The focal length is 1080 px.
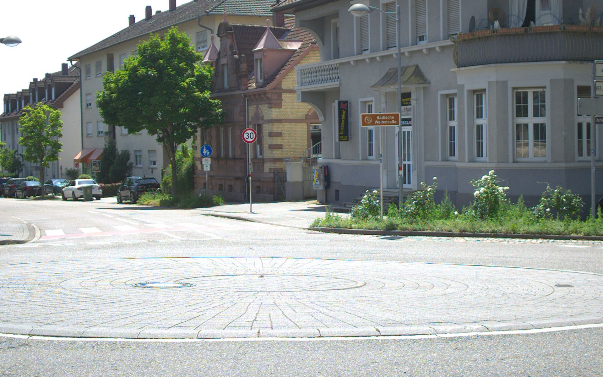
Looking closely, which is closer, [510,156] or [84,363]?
[84,363]

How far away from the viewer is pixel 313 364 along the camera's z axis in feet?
25.1

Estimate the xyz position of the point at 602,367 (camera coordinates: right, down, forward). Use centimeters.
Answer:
(219, 131, 775)

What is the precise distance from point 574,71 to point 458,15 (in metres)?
5.70

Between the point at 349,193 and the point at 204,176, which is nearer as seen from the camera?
the point at 349,193

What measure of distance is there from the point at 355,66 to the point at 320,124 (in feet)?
37.3

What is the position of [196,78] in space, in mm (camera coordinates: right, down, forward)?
(-5221, -5340, 54493)

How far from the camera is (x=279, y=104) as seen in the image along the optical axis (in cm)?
5240

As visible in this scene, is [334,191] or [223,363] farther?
[334,191]

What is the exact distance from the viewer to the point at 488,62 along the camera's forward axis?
3259 centimetres

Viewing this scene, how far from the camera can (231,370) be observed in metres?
7.46

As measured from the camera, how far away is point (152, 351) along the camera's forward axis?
8170mm

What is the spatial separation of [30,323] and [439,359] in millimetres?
3763

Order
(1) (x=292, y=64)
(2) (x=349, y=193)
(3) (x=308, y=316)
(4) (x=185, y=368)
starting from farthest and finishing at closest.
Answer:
(1) (x=292, y=64), (2) (x=349, y=193), (3) (x=308, y=316), (4) (x=185, y=368)

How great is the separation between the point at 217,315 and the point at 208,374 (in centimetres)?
277

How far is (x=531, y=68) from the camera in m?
31.6

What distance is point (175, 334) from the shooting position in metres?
8.76

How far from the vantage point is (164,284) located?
13320 mm

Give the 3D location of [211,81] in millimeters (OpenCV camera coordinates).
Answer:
(-4533, -5321, 55655)

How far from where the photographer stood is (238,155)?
57.1 m

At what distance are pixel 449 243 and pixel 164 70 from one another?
111 feet

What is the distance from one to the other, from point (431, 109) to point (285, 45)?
1807 centimetres

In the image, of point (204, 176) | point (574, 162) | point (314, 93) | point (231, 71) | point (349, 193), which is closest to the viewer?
point (574, 162)
